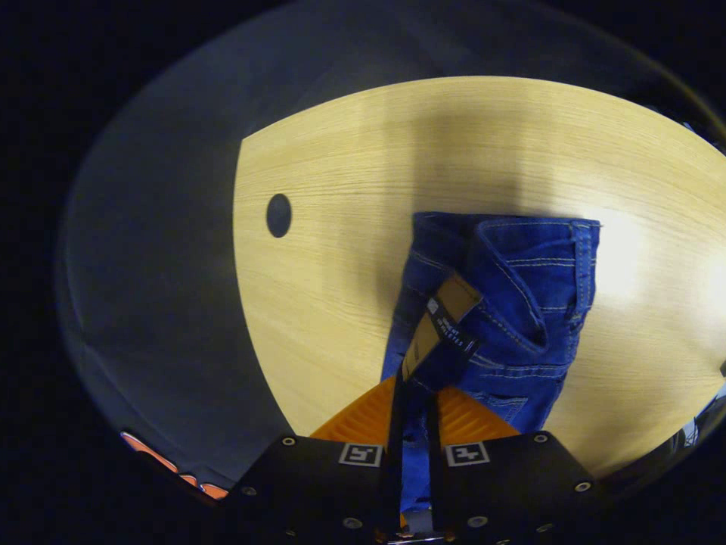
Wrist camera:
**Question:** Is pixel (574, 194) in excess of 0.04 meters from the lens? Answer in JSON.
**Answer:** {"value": true}

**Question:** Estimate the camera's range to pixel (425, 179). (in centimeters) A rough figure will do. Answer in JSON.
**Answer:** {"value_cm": 16}

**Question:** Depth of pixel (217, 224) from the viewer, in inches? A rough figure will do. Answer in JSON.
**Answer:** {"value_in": 13}

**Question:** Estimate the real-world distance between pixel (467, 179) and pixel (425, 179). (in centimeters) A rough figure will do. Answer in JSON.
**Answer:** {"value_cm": 3}

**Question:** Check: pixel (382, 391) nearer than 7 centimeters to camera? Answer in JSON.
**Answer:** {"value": false}

